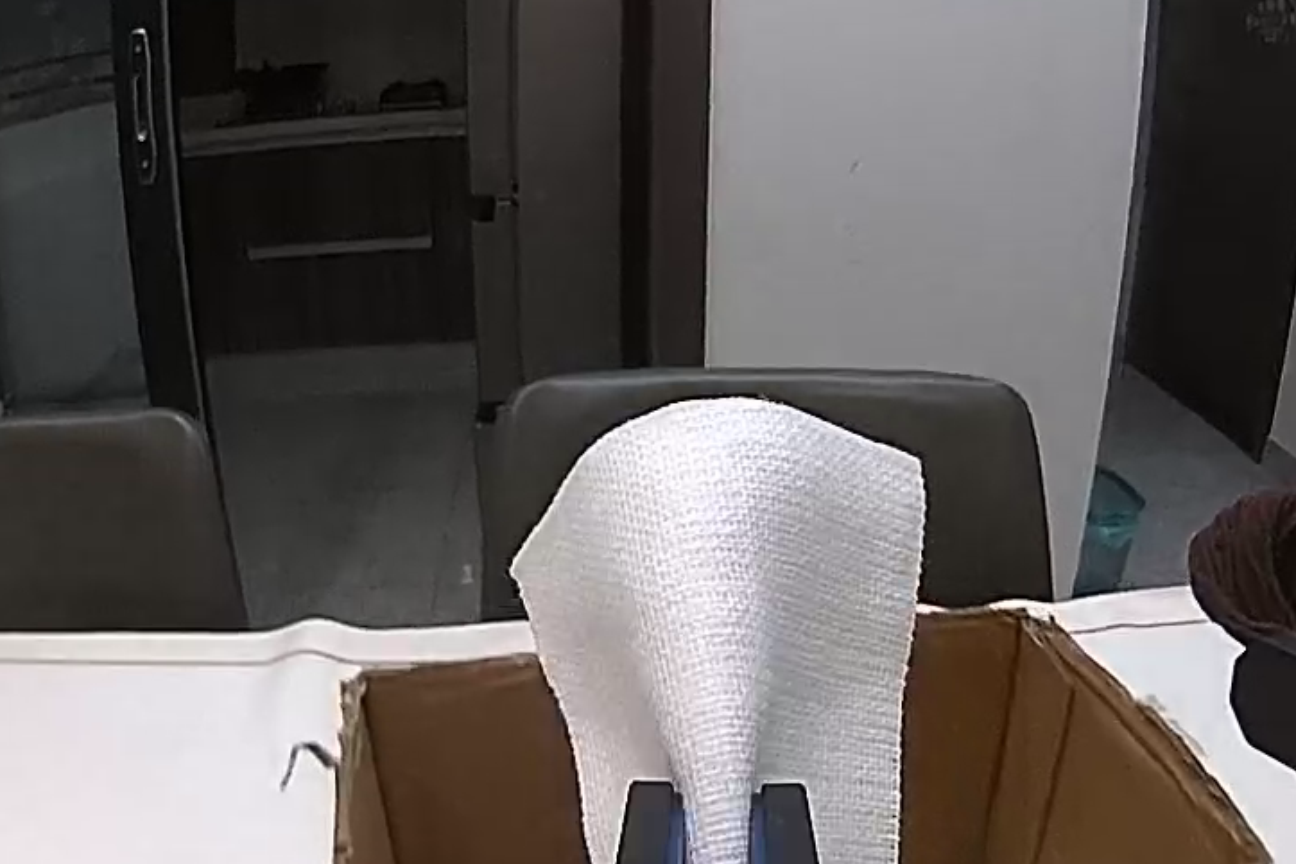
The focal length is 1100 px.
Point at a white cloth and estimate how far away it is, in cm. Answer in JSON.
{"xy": [721, 567], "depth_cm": 13.4}
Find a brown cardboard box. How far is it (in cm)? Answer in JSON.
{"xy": [1049, 793], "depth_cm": 36.6}
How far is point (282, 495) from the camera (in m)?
2.497
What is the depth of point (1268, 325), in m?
2.772
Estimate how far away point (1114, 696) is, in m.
0.327
